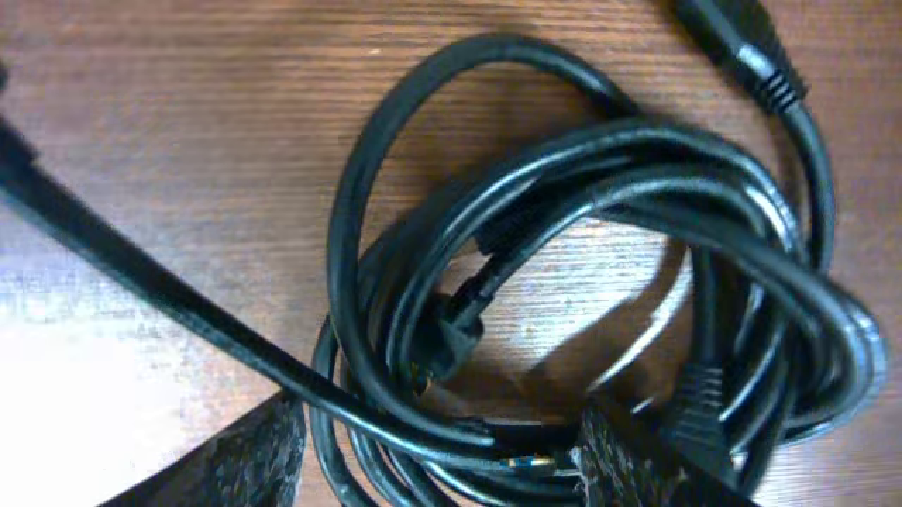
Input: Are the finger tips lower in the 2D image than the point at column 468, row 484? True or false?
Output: False.
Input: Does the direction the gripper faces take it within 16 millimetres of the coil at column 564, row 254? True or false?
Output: False.
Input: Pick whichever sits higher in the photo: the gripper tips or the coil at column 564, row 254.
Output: The coil at column 564, row 254.
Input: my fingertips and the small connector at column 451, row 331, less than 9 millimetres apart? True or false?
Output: False.
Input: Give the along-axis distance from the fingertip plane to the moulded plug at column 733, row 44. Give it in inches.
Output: 1.9 inches.
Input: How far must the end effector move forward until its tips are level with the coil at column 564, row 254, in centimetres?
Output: 4.1 centimetres.
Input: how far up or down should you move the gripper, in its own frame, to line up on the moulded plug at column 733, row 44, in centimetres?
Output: 7.0 centimetres up.
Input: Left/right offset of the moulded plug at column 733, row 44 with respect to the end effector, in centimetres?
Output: 6.7 centimetres to the right.
